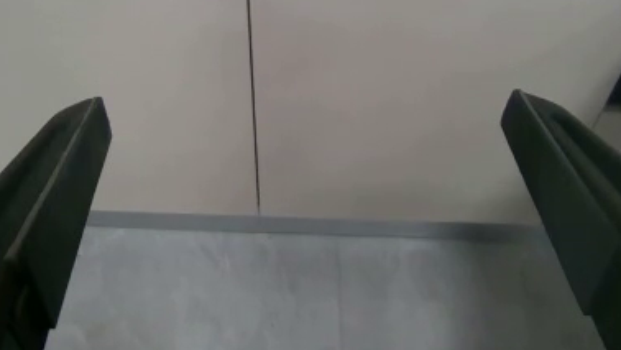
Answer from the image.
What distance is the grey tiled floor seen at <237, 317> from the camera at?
76.1 centimetres, roughly.
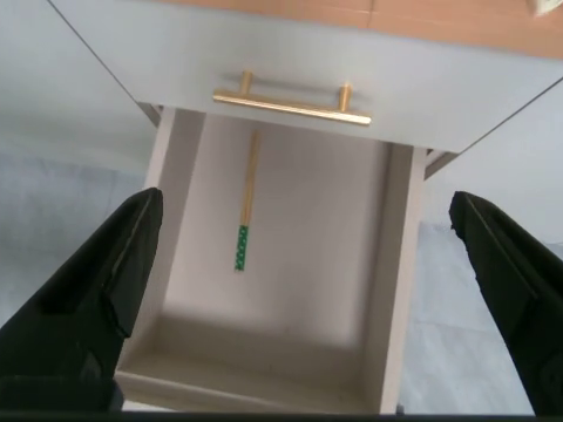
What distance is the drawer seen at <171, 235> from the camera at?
57.0 centimetres, roughly.
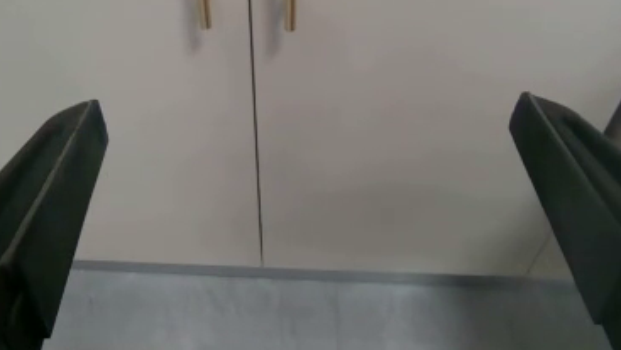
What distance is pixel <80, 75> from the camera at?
56.1 centimetres, roughly.
